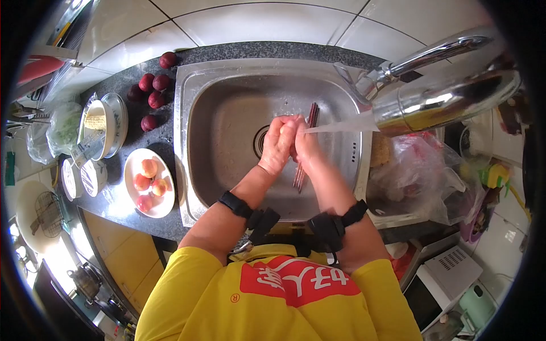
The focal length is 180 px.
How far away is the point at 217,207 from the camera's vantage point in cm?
29.2

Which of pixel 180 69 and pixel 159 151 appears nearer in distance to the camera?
pixel 180 69

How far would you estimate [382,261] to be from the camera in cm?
20.6

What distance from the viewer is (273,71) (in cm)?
31.9

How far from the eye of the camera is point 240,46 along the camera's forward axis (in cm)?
30.8

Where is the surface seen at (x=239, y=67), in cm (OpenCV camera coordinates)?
(-6.4, -21.1, 31.5)

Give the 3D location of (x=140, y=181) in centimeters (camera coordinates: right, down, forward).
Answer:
(-30.8, 2.8, 33.3)

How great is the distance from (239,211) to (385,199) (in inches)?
17.85

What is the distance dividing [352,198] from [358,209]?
22 millimetres

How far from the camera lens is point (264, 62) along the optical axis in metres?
0.312

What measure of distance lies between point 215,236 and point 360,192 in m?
0.321

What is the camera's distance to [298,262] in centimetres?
25.3

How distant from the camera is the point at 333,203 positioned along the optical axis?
27.6 cm

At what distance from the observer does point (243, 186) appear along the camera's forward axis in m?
0.319

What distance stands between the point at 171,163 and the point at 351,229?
396 millimetres

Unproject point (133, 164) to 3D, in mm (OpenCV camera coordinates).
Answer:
(-346, -11, 343)

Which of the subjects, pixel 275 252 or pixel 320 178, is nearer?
pixel 320 178

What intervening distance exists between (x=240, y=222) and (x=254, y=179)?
85 millimetres

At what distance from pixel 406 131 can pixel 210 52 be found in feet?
1.794

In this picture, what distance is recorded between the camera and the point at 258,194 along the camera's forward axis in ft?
1.042
